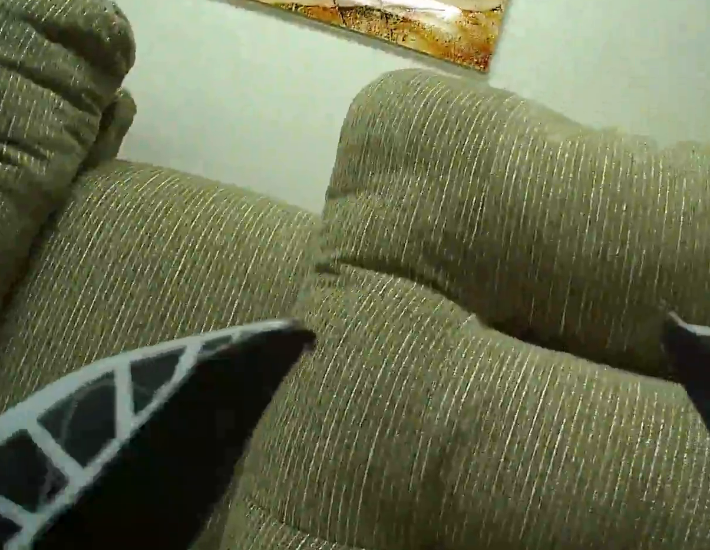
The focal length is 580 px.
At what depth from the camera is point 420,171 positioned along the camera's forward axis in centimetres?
55.8

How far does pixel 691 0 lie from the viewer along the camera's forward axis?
0.93 metres

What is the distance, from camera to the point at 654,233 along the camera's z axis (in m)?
0.47

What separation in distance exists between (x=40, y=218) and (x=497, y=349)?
49.0cm

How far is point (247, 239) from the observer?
2.243 feet

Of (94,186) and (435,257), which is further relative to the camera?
(94,186)

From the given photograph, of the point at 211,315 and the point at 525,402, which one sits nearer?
the point at 525,402

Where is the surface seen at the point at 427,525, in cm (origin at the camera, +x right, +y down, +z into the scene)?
(5.5, 20.7, 48.6)

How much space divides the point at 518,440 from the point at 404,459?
0.307ft

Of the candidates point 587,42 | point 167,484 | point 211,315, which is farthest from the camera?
point 587,42

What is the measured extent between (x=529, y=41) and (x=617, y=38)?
17.5cm

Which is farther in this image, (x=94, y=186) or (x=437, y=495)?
(x=94, y=186)

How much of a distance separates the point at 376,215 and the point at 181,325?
0.24 metres

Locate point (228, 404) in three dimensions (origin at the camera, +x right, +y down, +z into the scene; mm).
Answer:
(-20, 21, 98)

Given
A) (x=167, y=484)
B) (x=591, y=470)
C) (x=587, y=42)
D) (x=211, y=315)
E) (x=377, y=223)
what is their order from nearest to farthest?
(x=167, y=484)
(x=591, y=470)
(x=377, y=223)
(x=211, y=315)
(x=587, y=42)

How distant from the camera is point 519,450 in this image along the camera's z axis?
457 mm

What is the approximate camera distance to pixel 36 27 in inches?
23.61

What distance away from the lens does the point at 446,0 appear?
37.23 inches

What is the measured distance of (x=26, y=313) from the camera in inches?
24.60

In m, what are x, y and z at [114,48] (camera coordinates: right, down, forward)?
(-0.296, -0.264, 0.685)

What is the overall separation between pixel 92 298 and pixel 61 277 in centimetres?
4.2

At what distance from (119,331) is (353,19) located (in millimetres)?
633

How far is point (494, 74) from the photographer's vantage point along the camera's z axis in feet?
3.14
